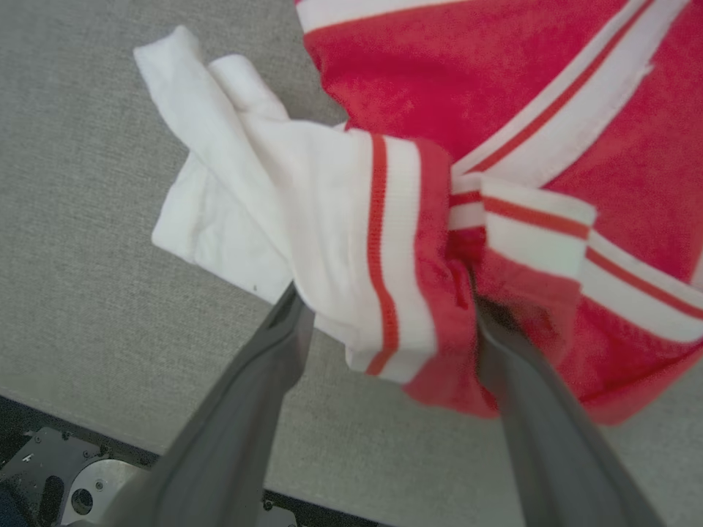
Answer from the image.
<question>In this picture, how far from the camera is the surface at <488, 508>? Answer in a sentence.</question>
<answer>The surface at <488, 508> has a depth from the camera of 14.8 centimeters.</answer>
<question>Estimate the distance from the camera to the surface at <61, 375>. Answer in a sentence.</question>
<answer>Looking through the camera, the surface at <61, 375> is about 16.8 centimeters away.</answer>
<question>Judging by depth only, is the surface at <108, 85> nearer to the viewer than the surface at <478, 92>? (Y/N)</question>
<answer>N</answer>
